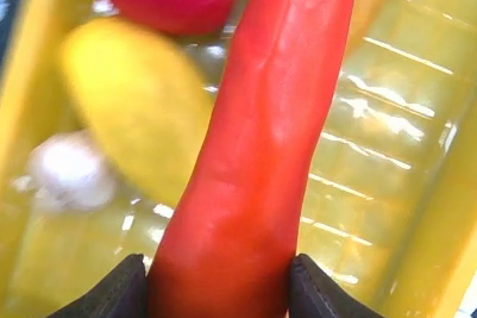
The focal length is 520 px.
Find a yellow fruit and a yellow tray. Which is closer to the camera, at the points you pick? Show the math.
Yellow fruit: at (140, 98), depth ≈ 24.5 cm
Yellow tray: at (456, 76), depth ≈ 29.5 cm
Compare the depths: 24.5 < 29.5
Answer: yellow fruit
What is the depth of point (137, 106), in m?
0.246
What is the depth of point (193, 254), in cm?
12.7
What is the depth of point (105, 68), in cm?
24.4
